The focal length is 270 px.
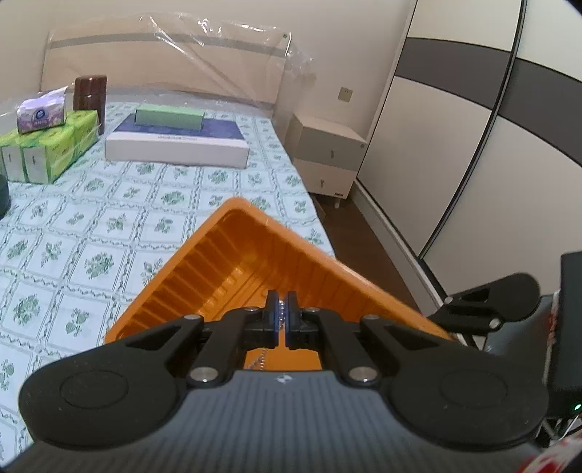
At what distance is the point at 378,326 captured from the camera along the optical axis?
8.4 cm

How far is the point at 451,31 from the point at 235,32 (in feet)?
3.798

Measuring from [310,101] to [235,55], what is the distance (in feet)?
1.783

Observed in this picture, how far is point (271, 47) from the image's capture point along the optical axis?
4.091 ft

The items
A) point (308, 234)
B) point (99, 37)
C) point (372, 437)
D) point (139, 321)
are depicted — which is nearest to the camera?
point (372, 437)

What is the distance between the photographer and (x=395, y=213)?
1.430 metres

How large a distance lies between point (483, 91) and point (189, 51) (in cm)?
145.6

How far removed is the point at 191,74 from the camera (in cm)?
123.4

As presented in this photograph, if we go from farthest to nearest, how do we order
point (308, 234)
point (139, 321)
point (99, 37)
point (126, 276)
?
point (99, 37), point (308, 234), point (126, 276), point (139, 321)

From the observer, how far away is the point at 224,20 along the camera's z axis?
1113mm

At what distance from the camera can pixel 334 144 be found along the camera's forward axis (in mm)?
1414

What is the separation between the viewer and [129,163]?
0.519 metres

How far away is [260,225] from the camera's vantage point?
24.8 centimetres

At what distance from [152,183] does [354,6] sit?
158.6cm

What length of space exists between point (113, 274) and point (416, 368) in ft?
1.187

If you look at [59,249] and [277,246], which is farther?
[59,249]

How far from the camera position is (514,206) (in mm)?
738

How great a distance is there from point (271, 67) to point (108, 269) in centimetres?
139.6

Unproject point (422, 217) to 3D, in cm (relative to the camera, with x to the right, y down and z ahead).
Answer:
(68.1, -7.0, 123.3)

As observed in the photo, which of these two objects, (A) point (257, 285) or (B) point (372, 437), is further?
(A) point (257, 285)

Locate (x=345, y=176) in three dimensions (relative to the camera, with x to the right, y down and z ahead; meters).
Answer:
(0.350, -0.326, 1.548)

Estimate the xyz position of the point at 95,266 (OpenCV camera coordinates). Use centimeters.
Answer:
(-26.0, 4.7, 30.4)

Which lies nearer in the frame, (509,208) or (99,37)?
(509,208)
